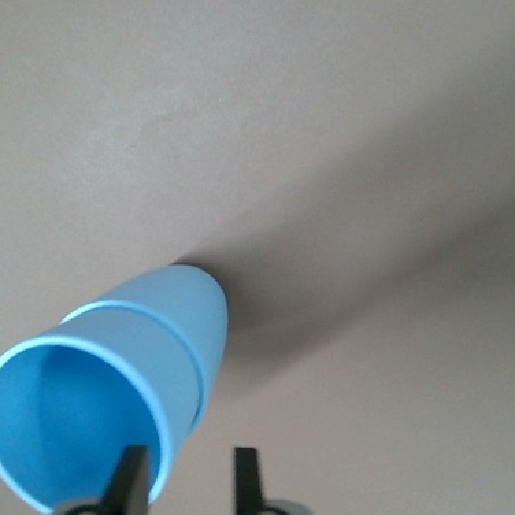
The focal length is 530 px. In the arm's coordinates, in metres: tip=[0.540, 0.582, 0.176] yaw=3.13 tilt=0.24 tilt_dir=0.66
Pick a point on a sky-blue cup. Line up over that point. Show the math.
Sky-blue cup: at (149, 377)
Spot straight below the gripper: (260, 308)
Error right in the picture ≈ -0.020 m
Error up in the picture ≈ 0.023 m, ignoring height (the point only appears below the landing spot because of the viewpoint)
Picture right, in the arm's axes = (cos(yaw), sin(yaw)) = (cos(3.13), sin(3.13)) = (-1.000, 0.012)
Picture up, in the arm's axes = (-sin(yaw), cos(yaw)) = (-0.012, -1.000)
Move = error right × picture right + error up × picture up = -0.020 × (-1.000, 0.012) + 0.023 × (-0.012, -1.000) = (0.020, -0.023) m
New position = tip + move = (0.540, 0.582) + (0.020, -0.023) = (0.560, 0.559) m
Distance to move = √(0.020² + (-0.023)²) = 0.030 m
Lined up already (within 0.02 m)? 0.030 ≥ 0.02, so no
